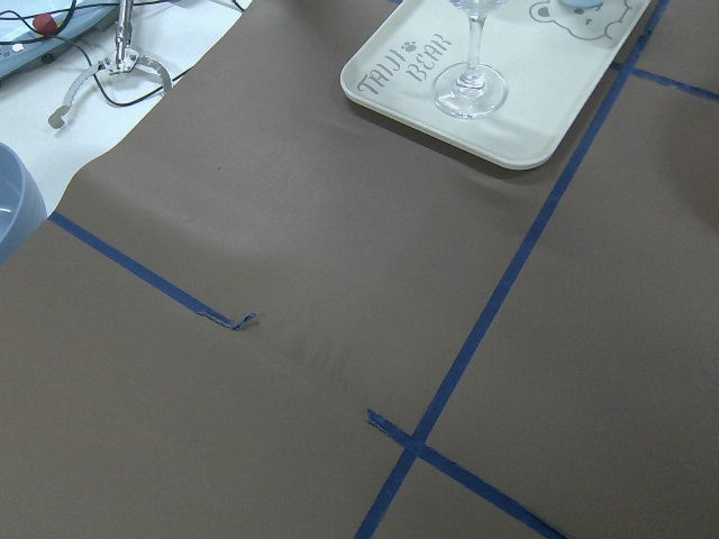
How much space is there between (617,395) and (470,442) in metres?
0.108

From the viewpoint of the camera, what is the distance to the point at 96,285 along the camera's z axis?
1.505 ft

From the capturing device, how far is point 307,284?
1.424 feet

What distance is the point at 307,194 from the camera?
47.5cm

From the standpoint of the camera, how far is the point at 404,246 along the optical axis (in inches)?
17.28

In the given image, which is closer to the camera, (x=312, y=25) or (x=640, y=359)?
(x=640, y=359)

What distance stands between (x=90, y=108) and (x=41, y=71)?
0.144m

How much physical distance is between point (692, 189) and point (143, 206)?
482 mm

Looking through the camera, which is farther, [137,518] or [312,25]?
[312,25]

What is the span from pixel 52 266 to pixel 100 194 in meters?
0.082

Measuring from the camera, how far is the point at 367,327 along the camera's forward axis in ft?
1.348

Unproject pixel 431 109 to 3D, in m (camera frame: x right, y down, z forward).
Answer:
(0.069, -0.156, 0.499)

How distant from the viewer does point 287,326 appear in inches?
16.53

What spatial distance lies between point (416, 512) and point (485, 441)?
0.067 metres

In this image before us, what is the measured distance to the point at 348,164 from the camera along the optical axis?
484 millimetres

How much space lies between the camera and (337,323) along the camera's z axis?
41.5 centimetres

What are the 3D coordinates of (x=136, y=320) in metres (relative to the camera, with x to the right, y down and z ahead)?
(-0.188, 0.040, 0.439)

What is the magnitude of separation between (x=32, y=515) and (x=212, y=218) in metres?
0.269

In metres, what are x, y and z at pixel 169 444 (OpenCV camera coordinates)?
(-0.142, 0.128, 0.389)

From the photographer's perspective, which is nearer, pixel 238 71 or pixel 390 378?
pixel 390 378

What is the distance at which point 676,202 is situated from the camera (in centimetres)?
42.5

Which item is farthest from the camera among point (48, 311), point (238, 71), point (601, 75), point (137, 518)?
point (238, 71)

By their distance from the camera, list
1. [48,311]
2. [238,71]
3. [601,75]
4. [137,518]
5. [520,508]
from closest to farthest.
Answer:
[520,508], [137,518], [48,311], [601,75], [238,71]
